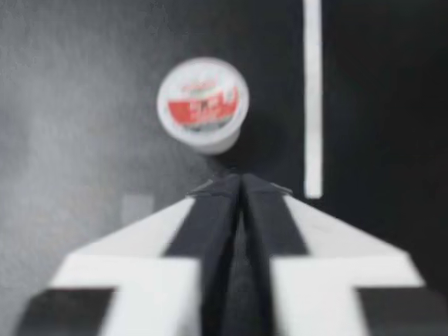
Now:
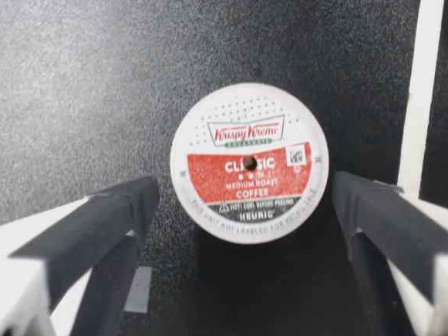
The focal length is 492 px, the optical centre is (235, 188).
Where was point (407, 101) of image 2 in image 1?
[302, 76]
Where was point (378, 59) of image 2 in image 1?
[281, 55]
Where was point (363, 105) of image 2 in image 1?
[276, 82]
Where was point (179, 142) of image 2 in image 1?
[162, 94]
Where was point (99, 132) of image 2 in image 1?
[118, 116]
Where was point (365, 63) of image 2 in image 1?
[274, 58]
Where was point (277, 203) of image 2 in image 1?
[220, 120]
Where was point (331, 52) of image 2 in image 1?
[253, 55]
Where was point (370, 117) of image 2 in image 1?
[281, 88]
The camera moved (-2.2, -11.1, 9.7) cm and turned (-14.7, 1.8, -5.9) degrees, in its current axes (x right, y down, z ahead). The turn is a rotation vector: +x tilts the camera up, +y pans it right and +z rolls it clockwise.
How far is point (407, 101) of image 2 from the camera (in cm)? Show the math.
Same point in image 1: (302, 76)
Lens distortion: small
Without the rotation = (302, 76) rotated by (14.7, -1.8, 5.9) degrees = (311, -60)
Shift in y = -60 − 101 = -161 px
Pixels from centre = -60 − 188 = -248 px
Depth = (focal length × move down − pixels from centre × move ahead) / shift = (492 × (-11.1) − (-248) × 9.7) / (-161) = (-5461.2 − (-2405.6)) / (-161) = -3055.6 / (-161) = 19.0 cm
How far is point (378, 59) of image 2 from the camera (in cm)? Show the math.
Same point in image 1: (281, 55)
Lens distortion: small
Without the rotation = (281, 55) rotated by (14.7, -1.8, 5.9) degrees = (291, -88)
Shift in y = -88 − 59 = -147 px
Pixels from centre = -88 − 188 = -276 px
Depth = (focal length × move down − pixels from centre × move ahead) / shift = (492 × (-11.1) − (-276) × 9.7) / (-147) = (-5461.2 − (-2677.2)) / (-147) = -2784 / (-147) = 18.9 cm
